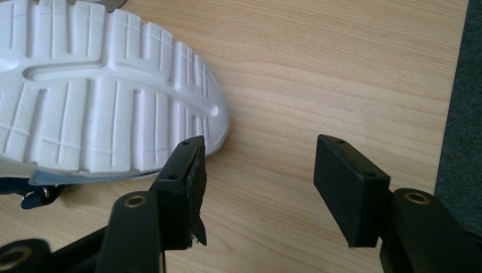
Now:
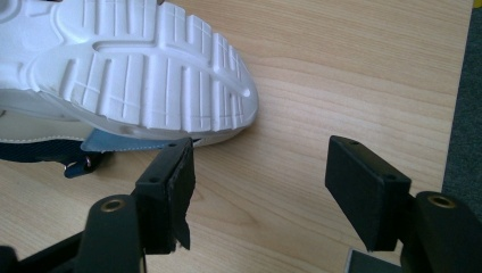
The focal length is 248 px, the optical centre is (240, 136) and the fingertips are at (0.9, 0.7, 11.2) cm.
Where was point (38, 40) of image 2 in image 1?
out of view
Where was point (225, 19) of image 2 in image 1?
[196, 19]
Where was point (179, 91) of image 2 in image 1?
[129, 121]
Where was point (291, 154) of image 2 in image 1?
[269, 172]
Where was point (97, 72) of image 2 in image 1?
[26, 107]
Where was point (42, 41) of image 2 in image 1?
out of view
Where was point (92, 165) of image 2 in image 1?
[50, 195]
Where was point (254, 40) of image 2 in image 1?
[227, 42]
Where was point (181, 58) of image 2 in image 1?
[134, 79]
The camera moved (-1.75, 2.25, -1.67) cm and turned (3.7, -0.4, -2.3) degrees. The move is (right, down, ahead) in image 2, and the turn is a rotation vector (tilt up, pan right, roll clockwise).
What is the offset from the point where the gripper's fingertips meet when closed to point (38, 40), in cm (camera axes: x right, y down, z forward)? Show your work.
In image 1: out of view, so can't triangulate
Estimated depth ≈ 12.6 cm
Right of the camera = (x − centre x) × depth / focal length = (38 − 240) × 12.6 / 248 = -10.3 cm
Down from the camera = (y − centre y) × depth / focal length = (40 − 136) × 12.6 / 248 = -4.9 cm
Offset = (right, down, depth) − fingertips = (-10.3, -4.9, 12.6) − (0.9, 0.7, 11.2) = (-11.2, -5.6, 1.4) cm
Between the fingers? no
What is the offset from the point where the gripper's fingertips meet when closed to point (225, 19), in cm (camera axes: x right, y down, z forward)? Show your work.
In image 1: (196, 19)
Lens distortion: small
Corrected for the turn = (196, 19) rotated by (-3.7, 0.4, 2.3) degrees = (203, 37)
Disparity in x = 203 − 225 = -22 px
Pixels from centre = 203 − 240 = -37 px
Depth = (focal length × move right − pixels from centre × move ahead) / disparity = (248 × (-1.75) − (-37) × (-1.67)) / (-22) = (-434 − 61.79) / (-22) = -495.79 / (-22) = 22.5 cm
Right of the camera = (x − centre x) × depth / focal length = (225 − 240) × 22.5 / 248 = -1.4 cm
Down from the camera = (y − centre y) × depth / focal length = (19 − 136) × 22.5 / 248 = -10.6 cm
Offset = (right, down, depth) − fingertips = (-1.4, -10.6, 22.5) − (0.9, 0.7, 11.2) = (-2.3, -11.3, 11.3) cm
Between the fingers? no
